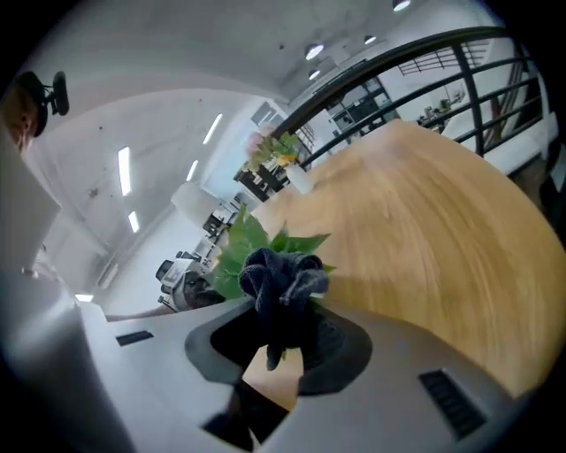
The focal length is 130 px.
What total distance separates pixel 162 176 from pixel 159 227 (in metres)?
2.073

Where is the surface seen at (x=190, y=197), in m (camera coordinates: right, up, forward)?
(-0.352, 0.124, 0.449)

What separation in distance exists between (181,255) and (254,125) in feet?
17.898

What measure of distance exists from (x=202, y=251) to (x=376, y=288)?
6372 millimetres

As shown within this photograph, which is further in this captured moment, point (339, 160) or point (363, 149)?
point (339, 160)

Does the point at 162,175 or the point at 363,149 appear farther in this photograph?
the point at 162,175

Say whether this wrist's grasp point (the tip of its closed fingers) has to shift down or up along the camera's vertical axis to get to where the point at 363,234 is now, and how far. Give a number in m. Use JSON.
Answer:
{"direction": "up", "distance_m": 0.046}

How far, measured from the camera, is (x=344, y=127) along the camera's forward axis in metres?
5.325

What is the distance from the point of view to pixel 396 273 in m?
0.142

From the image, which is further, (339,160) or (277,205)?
(277,205)

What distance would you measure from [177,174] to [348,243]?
22.531 feet

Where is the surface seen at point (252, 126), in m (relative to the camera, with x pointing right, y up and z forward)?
(-1.054, 3.659, 4.016)

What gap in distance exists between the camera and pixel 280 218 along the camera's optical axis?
51.3 centimetres

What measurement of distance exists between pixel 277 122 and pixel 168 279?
523.7 cm

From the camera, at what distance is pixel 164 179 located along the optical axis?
13.416 ft

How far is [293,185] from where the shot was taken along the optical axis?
668 millimetres

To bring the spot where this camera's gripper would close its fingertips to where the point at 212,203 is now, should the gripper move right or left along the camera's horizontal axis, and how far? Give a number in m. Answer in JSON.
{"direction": "left", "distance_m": 0.265}

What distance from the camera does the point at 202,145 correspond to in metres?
4.527

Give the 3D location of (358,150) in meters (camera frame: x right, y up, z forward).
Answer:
(0.279, 0.289, 0.410)

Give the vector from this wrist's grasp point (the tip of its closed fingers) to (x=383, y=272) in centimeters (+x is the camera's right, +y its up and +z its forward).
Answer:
(14.9, -0.7, 5.1)

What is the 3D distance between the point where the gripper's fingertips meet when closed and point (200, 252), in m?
6.291

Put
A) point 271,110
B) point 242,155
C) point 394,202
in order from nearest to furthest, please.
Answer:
1. point 394,202
2. point 271,110
3. point 242,155

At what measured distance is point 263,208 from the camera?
2.584 ft

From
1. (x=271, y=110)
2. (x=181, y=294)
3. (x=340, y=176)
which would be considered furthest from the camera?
(x=271, y=110)

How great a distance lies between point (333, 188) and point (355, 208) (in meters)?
0.137

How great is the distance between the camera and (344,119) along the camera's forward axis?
4.967 meters

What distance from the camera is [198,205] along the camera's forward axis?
0.461m
